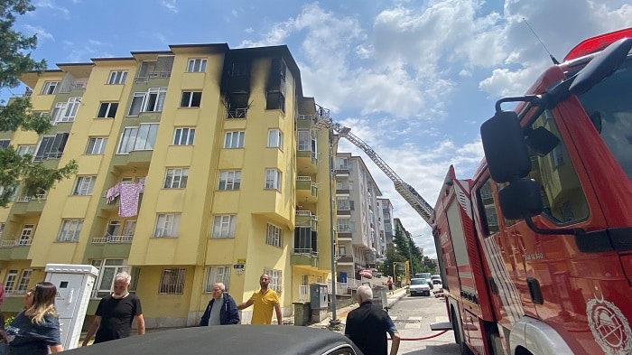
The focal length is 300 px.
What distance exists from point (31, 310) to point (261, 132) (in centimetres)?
1681

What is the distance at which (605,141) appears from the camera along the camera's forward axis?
1728 millimetres

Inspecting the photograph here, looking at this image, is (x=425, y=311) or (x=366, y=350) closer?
(x=366, y=350)

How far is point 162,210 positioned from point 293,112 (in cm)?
1172

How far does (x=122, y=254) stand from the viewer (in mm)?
17594

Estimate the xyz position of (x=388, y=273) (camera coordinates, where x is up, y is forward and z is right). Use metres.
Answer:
(-15.86, 49.88, 12.04)

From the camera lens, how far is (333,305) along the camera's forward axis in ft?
43.1

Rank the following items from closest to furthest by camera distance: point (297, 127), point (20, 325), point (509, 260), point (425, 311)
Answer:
point (509, 260) → point (20, 325) → point (425, 311) → point (297, 127)

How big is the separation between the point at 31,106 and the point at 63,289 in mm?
9309

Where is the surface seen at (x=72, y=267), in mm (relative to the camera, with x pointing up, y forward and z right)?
(-2416, 8055, -6512)

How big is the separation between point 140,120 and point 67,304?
16.1 metres

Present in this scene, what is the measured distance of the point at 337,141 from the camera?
2989 cm

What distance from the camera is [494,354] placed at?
3840 mm

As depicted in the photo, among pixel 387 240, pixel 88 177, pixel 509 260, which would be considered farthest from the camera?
pixel 387 240

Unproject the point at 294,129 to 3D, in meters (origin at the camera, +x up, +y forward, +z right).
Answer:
(3.85, 24.19, -1.71)

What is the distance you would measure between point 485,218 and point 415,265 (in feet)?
195

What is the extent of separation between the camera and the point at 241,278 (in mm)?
16375

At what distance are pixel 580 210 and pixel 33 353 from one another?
554cm

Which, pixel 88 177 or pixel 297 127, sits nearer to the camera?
pixel 88 177

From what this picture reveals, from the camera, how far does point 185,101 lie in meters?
21.0

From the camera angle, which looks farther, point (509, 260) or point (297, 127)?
point (297, 127)

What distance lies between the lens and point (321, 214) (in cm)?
2595

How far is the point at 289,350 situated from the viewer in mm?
1551
